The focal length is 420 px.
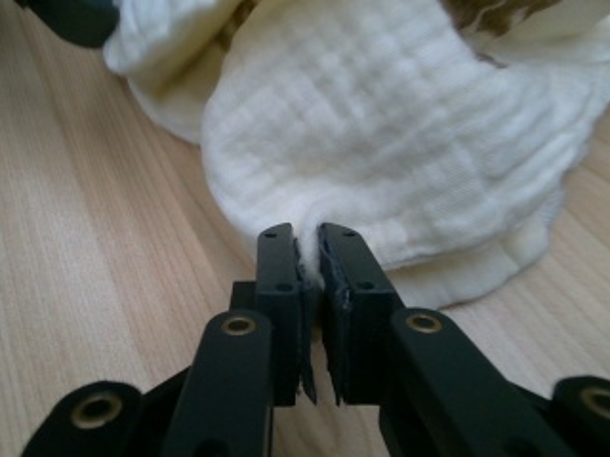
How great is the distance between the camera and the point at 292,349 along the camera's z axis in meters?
0.071

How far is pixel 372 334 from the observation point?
0.072 metres

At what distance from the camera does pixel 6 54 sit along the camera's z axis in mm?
160

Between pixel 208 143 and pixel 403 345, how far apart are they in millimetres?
78

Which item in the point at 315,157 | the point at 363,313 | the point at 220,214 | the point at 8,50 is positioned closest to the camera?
the point at 363,313

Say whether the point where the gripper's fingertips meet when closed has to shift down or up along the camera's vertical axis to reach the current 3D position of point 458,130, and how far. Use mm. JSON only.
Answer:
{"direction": "up", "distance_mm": 32}

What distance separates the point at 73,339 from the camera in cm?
11.0

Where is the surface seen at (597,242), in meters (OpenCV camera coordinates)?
(0.086, 0.004, 0.129)

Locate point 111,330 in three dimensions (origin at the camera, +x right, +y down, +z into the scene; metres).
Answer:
(-0.054, 0.028, 0.111)

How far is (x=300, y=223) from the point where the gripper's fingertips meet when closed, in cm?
1.4

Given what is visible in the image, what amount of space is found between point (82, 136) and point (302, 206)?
9.1 centimetres

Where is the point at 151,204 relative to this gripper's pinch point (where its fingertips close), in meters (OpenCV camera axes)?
(-0.049, -0.014, 0.017)

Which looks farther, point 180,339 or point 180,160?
point 180,160

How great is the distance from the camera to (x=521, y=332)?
11.5 centimetres

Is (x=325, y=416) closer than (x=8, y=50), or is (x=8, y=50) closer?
(x=325, y=416)

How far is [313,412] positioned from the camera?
0.104 m

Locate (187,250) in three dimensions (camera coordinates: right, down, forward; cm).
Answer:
(-3.6, 0.7, 12.3)

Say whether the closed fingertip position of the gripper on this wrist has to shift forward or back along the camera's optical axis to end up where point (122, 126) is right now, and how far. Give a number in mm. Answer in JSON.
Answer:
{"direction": "forward", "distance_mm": 31}

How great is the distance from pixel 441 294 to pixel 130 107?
0.124 meters

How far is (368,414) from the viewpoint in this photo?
104 mm

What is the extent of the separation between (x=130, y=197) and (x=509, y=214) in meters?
0.112

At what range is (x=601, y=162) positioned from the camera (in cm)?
14.2

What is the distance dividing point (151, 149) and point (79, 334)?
65mm

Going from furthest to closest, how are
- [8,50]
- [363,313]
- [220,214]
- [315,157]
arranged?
[8,50] → [220,214] → [315,157] → [363,313]

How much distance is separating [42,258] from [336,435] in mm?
99

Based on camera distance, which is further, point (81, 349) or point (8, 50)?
point (8, 50)

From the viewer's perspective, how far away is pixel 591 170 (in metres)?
0.141
